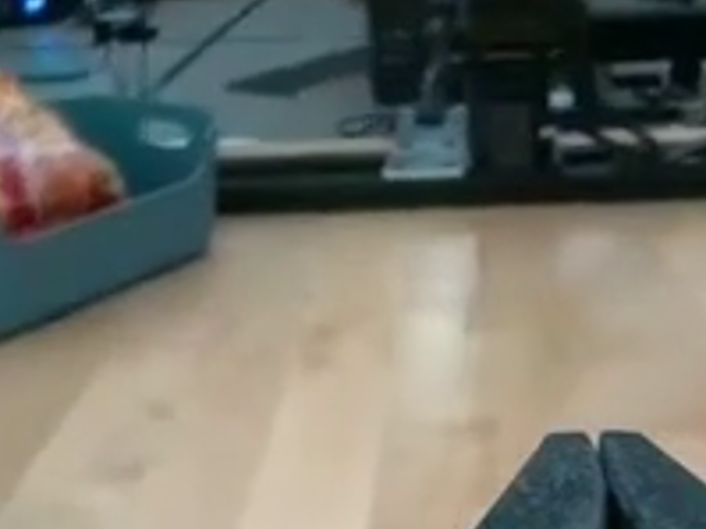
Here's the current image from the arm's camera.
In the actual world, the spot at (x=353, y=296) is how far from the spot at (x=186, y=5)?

618 millimetres

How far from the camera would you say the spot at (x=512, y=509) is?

87 millimetres

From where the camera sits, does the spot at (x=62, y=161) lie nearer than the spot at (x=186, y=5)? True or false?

True

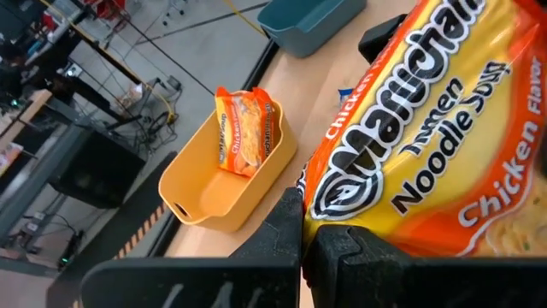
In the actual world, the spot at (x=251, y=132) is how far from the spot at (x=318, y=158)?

305 millimetres

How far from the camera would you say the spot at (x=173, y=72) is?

3191 millimetres

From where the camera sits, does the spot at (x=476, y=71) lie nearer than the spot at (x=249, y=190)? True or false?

True

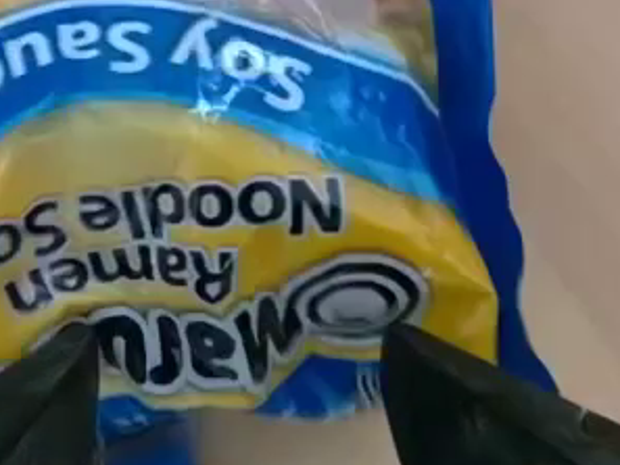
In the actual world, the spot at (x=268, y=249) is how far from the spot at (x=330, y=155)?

16 millimetres

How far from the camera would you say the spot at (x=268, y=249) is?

98 millimetres

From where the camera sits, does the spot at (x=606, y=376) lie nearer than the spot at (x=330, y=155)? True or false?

False

